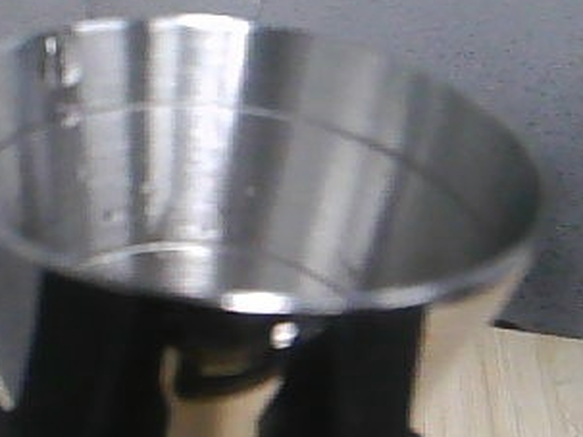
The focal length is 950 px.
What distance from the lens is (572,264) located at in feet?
1.298

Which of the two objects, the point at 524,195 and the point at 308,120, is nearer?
the point at 524,195

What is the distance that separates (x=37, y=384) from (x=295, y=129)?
5.5cm

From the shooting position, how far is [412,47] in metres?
0.575

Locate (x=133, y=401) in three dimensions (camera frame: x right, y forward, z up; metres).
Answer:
(-0.010, 0.062, -0.012)

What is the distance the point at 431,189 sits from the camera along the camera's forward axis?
0.101 metres

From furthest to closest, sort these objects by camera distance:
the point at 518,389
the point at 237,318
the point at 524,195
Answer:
the point at 518,389, the point at 524,195, the point at 237,318

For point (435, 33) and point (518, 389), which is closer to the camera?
point (518, 389)

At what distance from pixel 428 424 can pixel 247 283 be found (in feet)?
0.598

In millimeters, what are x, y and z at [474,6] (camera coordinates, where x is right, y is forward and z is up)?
(123, 646, 143)

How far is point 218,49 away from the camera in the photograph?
4.30 inches

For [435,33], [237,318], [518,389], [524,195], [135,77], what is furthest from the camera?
[435,33]

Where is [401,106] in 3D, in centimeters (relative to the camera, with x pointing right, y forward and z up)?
(1.2, 10.5, 1.2)

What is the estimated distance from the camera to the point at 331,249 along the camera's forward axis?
0.372 ft

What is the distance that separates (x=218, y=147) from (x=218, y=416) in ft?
0.182

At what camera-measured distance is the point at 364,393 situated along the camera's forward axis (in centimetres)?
6.4

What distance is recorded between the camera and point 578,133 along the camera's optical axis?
0.496 metres

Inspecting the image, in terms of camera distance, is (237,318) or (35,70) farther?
(35,70)

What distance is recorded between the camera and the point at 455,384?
11.90 inches

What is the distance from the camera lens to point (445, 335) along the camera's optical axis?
6.6cm

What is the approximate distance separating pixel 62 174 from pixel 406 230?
0.124ft
